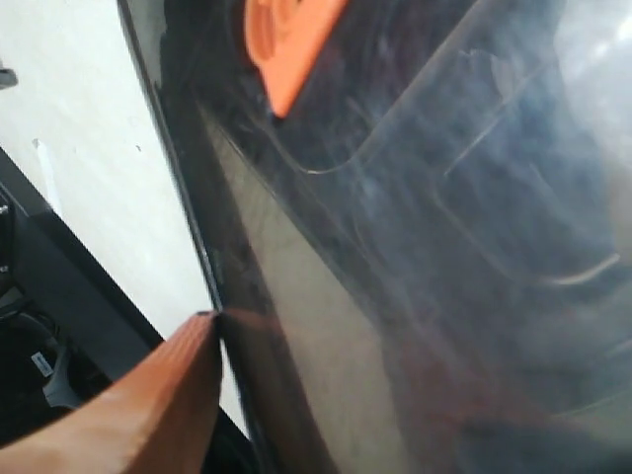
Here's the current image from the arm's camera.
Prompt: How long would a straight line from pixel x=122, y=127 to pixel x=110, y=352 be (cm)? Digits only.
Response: 27.3

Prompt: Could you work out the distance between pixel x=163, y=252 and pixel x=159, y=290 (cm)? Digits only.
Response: 3.5

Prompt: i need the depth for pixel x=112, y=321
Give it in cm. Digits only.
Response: 47.7

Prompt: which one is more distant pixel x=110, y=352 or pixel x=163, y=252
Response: pixel x=110, y=352

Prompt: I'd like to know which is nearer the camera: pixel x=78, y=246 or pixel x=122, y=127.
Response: pixel x=122, y=127

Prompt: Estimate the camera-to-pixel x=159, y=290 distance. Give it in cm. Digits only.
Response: 36.6

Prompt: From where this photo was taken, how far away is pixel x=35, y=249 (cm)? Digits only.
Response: 45.3

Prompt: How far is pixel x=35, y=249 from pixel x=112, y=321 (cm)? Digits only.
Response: 9.7

